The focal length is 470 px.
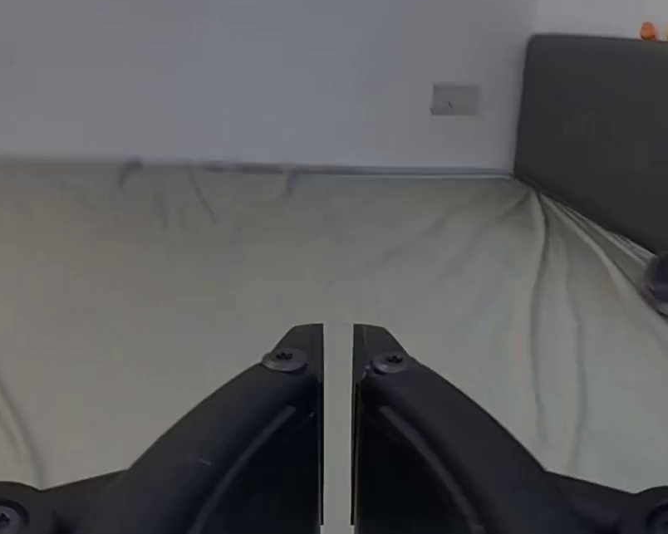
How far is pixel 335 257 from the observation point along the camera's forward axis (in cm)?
97.4

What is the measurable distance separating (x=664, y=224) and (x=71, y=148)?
168.0 centimetres

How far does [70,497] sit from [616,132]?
1.283m

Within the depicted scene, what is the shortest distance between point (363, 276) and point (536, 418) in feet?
1.423

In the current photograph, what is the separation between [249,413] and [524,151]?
160.0cm

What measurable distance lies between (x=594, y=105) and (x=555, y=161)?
248 mm

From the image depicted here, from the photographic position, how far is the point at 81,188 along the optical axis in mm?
1163

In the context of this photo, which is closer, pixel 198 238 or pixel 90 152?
pixel 198 238

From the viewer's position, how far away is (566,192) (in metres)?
1.279

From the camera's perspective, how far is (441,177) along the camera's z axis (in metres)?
1.492

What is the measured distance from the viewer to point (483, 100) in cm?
146.9

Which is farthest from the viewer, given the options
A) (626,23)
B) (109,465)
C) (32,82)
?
(32,82)

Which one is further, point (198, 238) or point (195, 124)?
point (195, 124)

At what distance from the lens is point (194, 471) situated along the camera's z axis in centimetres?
6.7

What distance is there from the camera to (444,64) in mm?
1392

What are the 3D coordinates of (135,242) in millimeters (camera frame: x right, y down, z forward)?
(-415, -34, 946)

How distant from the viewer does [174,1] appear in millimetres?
1177

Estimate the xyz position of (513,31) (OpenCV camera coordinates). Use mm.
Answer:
(618, -761, 1368)

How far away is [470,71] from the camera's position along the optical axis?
4.644ft

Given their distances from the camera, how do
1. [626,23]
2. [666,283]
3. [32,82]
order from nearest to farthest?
[666,283] → [626,23] → [32,82]

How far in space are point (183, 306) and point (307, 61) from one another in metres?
0.899

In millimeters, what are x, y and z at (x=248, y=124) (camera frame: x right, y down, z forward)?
(-266, -433, 1394)

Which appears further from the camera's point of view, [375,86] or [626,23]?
[375,86]
